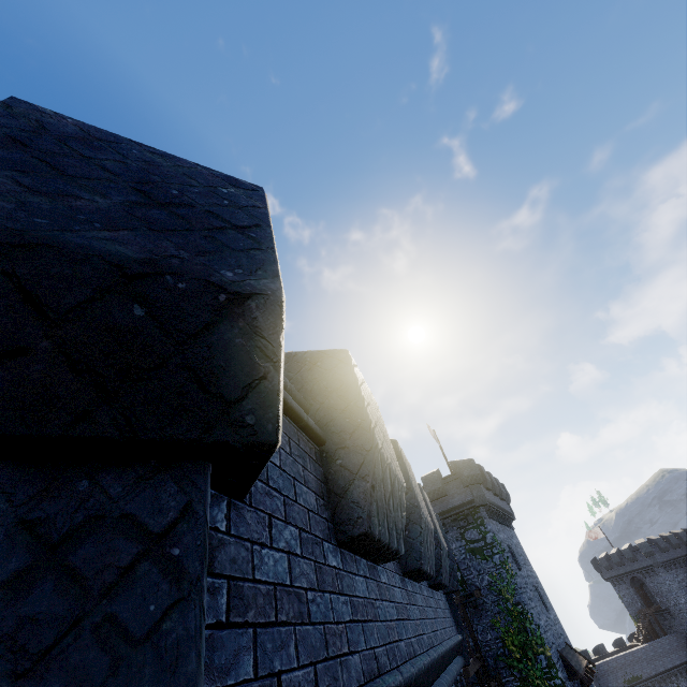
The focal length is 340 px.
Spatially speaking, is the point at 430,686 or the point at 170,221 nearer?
the point at 170,221

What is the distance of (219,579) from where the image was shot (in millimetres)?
1266

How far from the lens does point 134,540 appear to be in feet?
3.26

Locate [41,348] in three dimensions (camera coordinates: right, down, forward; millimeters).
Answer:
(-936, 15, 1064)

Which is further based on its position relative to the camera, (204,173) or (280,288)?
(204,173)

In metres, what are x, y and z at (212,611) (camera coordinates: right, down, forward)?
(-0.45, 0.91, 1.17)

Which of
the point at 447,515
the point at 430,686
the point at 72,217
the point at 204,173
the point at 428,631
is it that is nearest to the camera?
the point at 72,217

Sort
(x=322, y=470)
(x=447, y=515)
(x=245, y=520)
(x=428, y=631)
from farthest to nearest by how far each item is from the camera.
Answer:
(x=447, y=515)
(x=428, y=631)
(x=322, y=470)
(x=245, y=520)

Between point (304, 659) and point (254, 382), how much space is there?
4.40 feet

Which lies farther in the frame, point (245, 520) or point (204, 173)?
point (204, 173)

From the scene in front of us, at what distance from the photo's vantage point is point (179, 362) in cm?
125

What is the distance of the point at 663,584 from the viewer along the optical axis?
48.8 meters

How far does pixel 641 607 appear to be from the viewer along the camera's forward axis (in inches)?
2030

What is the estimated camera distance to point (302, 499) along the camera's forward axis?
2.28 metres

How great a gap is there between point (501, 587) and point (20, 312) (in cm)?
2797

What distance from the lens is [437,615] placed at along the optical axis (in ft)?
19.8

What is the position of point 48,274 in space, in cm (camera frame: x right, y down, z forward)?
(-99, -23, 115)

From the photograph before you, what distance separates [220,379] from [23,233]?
0.81 metres

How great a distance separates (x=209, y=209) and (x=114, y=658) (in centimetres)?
176

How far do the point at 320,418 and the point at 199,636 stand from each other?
236 cm

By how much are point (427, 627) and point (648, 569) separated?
69447mm

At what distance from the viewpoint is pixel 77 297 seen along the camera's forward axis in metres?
1.17

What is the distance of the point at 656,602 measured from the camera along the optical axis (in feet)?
176
